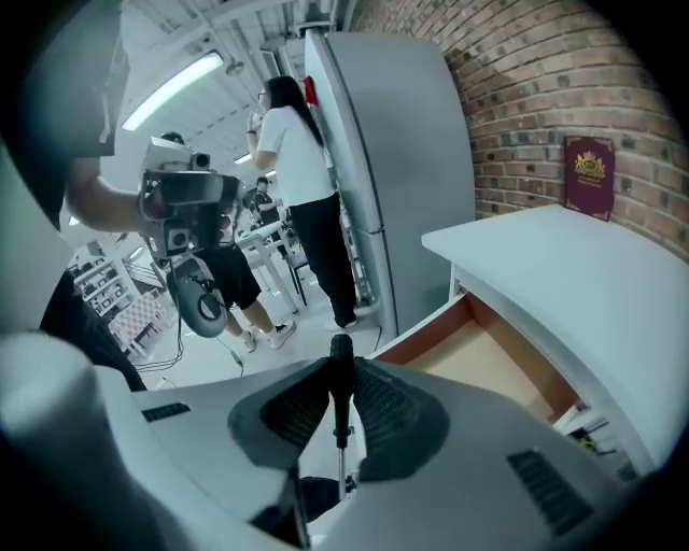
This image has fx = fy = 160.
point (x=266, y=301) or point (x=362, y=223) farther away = Point (x=266, y=301)
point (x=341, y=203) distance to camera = 93.7 centimeters
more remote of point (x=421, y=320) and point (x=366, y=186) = Point (x=421, y=320)
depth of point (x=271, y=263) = 120.0 centimeters
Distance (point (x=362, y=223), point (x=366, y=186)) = 16.7 centimeters
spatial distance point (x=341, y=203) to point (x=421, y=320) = 81.7 centimeters
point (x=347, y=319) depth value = 111.9 centimeters
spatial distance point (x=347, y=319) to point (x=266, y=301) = 113.2 centimeters
